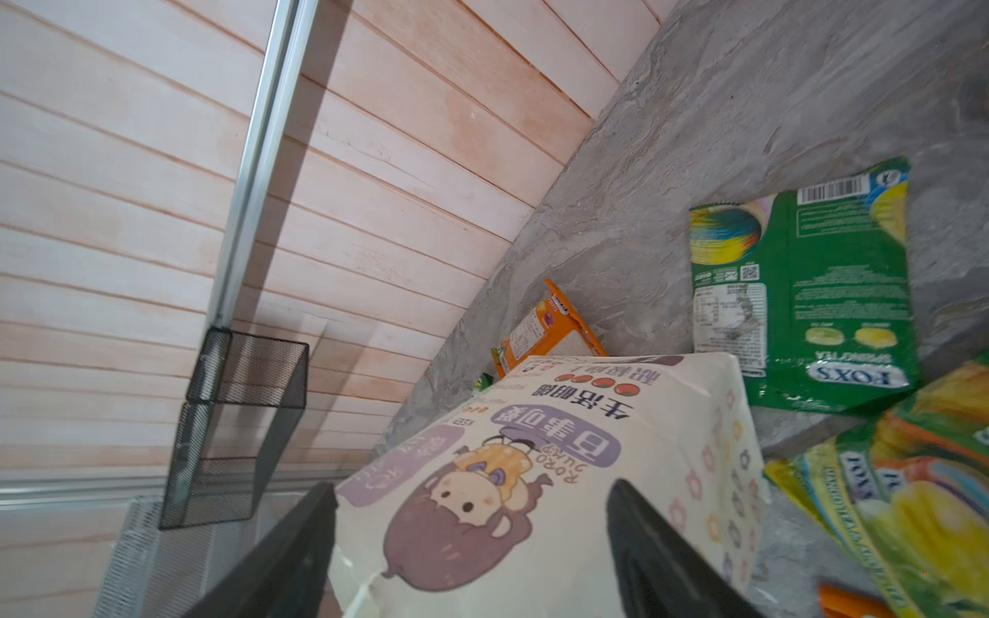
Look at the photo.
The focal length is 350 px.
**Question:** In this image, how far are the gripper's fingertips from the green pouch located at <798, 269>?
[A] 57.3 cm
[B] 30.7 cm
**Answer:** [B]

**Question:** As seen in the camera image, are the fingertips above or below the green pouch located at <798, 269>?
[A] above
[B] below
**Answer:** [B]

